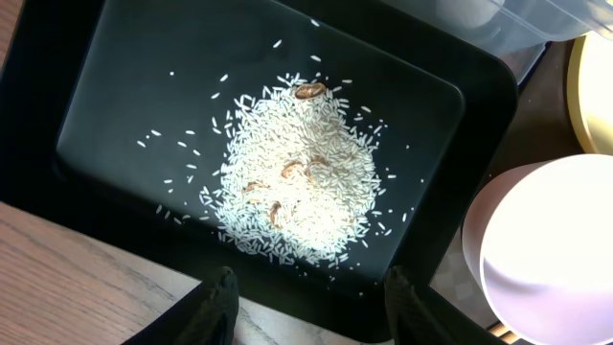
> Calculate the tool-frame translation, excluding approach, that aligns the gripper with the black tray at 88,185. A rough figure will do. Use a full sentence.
It's 15 centimeters to the left and 3 centimeters down in the gripper's frame.
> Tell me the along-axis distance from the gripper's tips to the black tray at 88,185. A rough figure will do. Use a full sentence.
In the gripper's forward direction, the gap from the tips to the black tray at 88,185 measures 12 centimeters.
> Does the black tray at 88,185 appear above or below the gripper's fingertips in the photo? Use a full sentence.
The black tray at 88,185 appears above the gripper's fingertips in the photo.
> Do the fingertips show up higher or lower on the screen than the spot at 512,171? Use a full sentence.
The fingertips are lower in the picture.
